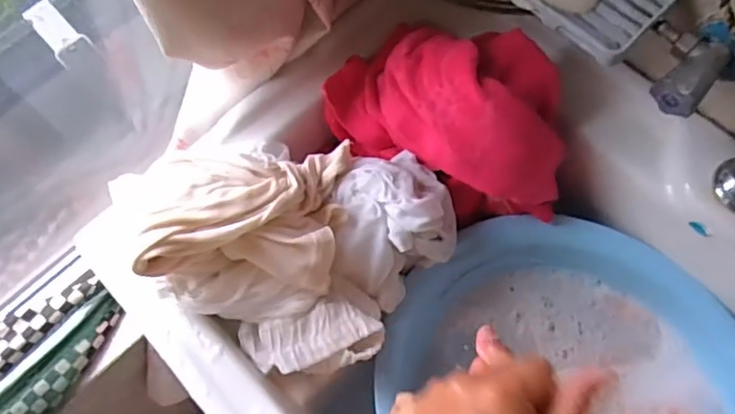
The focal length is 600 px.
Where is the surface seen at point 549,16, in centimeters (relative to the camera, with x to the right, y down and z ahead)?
(14.7, -15.5, 48.7)

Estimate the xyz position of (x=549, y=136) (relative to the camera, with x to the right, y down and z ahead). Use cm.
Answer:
(16.3, -6.3, 53.9)

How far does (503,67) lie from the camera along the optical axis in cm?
53.1

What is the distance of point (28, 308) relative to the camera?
84.5 cm

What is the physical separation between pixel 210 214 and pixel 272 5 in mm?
190

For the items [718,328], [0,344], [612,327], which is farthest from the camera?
[0,344]

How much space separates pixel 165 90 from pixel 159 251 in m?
0.466

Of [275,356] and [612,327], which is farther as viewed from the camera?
[612,327]

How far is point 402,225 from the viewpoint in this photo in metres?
0.525

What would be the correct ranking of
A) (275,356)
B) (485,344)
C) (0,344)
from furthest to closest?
(0,344), (275,356), (485,344)

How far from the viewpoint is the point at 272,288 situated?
0.507 metres

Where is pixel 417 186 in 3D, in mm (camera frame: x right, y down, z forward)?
(47, -19, 562)

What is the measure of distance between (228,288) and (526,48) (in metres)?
0.333

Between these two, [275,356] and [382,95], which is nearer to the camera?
[275,356]

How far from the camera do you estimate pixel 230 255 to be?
1.612 feet

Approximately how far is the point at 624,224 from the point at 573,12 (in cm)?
24.1

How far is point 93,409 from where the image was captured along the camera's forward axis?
3.443 ft

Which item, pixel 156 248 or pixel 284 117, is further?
pixel 284 117

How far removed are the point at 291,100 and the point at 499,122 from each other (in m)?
0.223

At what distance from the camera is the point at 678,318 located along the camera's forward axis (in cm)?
61.0

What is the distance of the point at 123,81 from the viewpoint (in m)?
0.822

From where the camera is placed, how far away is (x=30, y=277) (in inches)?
34.74

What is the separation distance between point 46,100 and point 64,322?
12.92 inches
